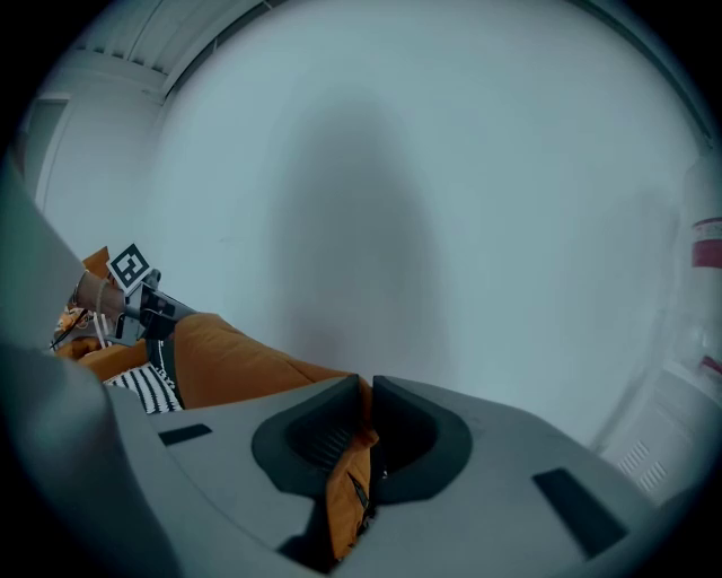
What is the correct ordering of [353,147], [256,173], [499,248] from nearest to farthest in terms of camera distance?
[499,248] < [353,147] < [256,173]

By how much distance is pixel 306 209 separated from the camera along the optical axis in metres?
0.299

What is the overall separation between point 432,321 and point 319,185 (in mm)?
314

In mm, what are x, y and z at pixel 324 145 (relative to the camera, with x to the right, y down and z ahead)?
(-77, -282, 272)

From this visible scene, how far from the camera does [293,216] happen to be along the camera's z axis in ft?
1.011

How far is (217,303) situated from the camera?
0.416m

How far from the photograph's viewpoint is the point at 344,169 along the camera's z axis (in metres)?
0.270

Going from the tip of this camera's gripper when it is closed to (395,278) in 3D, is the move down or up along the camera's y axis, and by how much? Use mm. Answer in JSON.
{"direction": "up", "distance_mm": 71}

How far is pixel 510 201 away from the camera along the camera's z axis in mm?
205

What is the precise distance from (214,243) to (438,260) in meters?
0.563

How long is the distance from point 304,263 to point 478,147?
0.376 meters

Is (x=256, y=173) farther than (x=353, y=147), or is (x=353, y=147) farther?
(x=256, y=173)

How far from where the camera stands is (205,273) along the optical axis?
41.8 cm

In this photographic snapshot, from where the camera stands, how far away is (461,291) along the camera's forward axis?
0.247m

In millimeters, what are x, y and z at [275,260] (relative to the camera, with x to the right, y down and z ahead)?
(-184, -61, 333)

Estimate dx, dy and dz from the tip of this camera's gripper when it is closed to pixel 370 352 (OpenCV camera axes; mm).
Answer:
(20, 63, 197)

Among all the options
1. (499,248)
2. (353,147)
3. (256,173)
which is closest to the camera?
(499,248)

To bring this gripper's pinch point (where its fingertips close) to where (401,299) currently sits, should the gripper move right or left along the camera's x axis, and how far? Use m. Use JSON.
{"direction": "right", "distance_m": 0.068}

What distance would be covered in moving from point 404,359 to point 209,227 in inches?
24.52

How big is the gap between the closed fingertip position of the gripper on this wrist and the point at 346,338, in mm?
210

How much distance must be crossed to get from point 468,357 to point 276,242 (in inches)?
16.72

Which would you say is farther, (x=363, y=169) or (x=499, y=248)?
(x=363, y=169)

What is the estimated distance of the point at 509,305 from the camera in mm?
227

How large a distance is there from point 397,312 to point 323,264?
0.512 ft

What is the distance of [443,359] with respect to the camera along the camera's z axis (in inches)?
10.55

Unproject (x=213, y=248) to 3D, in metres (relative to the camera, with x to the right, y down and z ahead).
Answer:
(-0.430, -0.117, 0.392)

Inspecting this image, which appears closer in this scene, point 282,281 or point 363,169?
point 363,169
